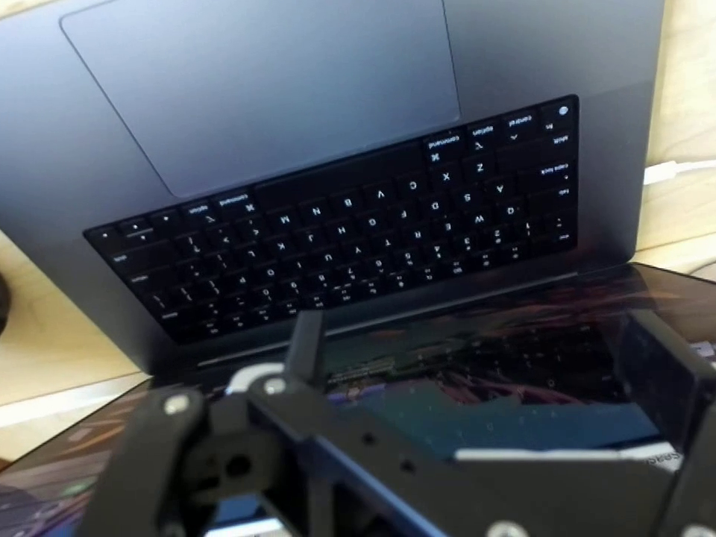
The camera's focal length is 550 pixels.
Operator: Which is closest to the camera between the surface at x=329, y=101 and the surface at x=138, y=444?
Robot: surface at x=138, y=444
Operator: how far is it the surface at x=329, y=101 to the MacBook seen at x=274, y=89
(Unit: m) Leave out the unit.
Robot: 0.027
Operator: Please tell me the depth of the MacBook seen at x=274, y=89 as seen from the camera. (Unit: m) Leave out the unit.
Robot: 0.268
